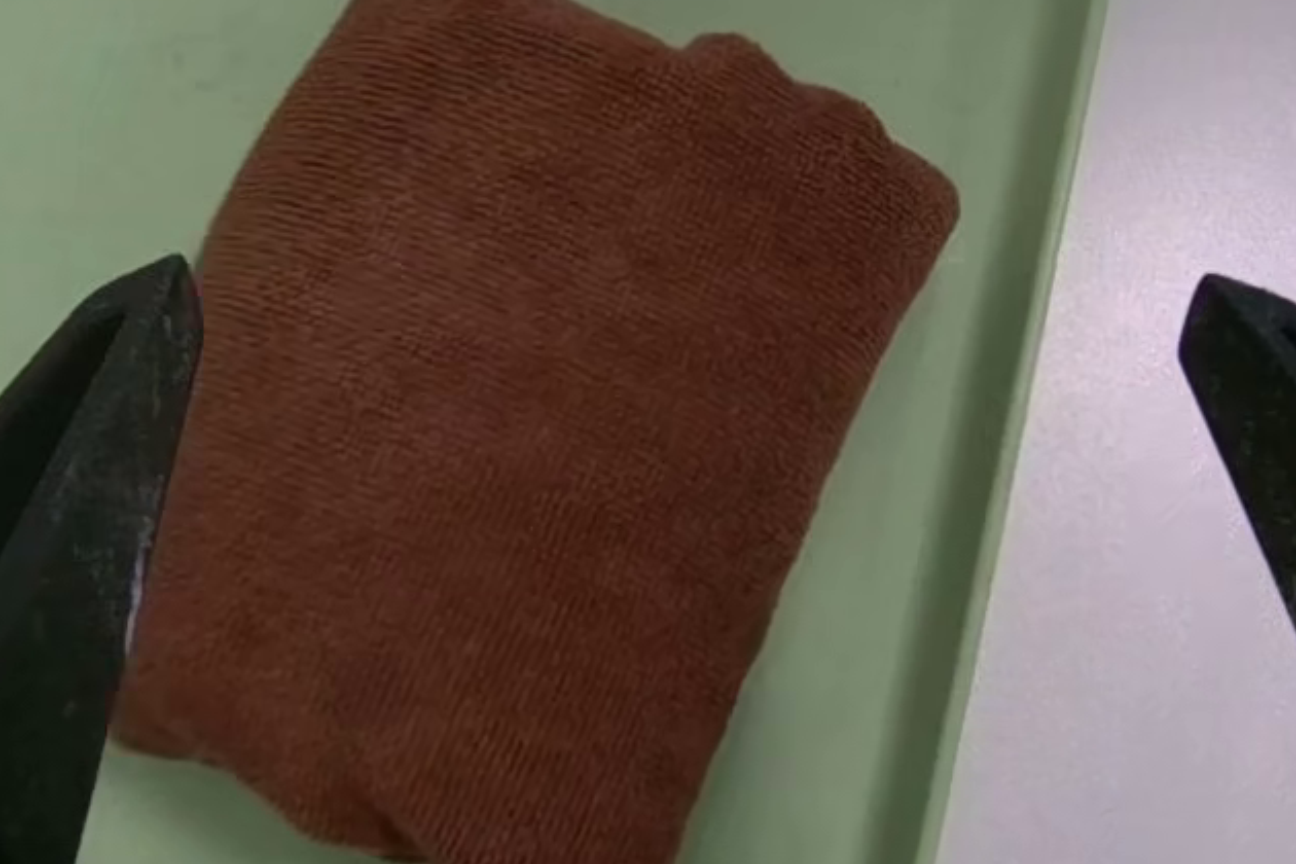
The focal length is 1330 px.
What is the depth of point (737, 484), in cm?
16.9
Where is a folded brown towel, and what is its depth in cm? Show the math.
Location: (537, 468)
Endpoints: (325, 839), (660, 41)
Span in pixels = √((660 - 325)² + (839 - 41)²) = 865 px
Physical span ≈ 11.1 cm
Depth = focal length × physical span / span in pixels = 1330 × 11.1 / 865 = 17.1 cm
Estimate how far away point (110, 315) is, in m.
0.106
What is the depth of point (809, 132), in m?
0.180
